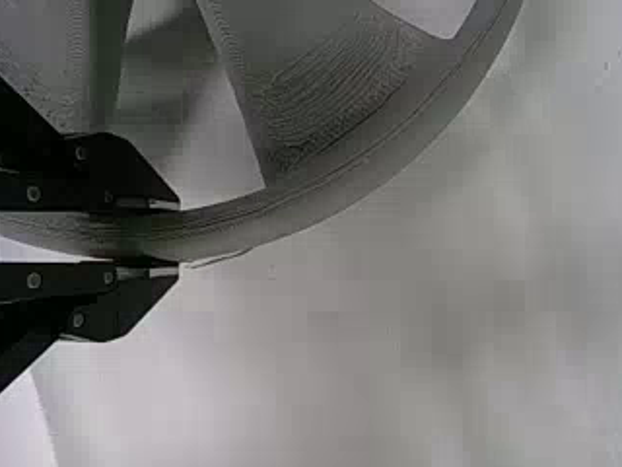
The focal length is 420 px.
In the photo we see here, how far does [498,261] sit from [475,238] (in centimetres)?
1.6

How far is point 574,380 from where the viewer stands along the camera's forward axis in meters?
0.18

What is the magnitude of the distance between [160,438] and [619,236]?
23.9cm

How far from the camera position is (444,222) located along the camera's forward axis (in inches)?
7.78

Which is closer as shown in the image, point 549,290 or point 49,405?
point 549,290

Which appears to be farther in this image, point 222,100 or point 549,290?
point 222,100

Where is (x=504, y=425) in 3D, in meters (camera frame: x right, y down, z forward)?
(0.090, 0.089, 0.186)

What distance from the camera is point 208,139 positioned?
211mm

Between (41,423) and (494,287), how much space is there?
0.743ft

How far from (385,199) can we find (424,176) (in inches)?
0.87

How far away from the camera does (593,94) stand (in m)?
0.20

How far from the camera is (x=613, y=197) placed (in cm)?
18.9

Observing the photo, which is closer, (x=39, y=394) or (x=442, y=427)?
(x=442, y=427)

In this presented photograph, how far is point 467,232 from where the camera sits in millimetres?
196

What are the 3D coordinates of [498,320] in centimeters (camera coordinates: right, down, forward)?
(8.9, 4.1, 19.0)

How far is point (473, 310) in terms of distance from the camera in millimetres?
192

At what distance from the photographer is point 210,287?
0.680 feet

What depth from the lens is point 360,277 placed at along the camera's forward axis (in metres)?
0.20

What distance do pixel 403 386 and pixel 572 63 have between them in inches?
7.07

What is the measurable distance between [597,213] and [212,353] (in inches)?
7.74

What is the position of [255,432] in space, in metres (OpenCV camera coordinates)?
(-0.026, 0.094, 0.199)
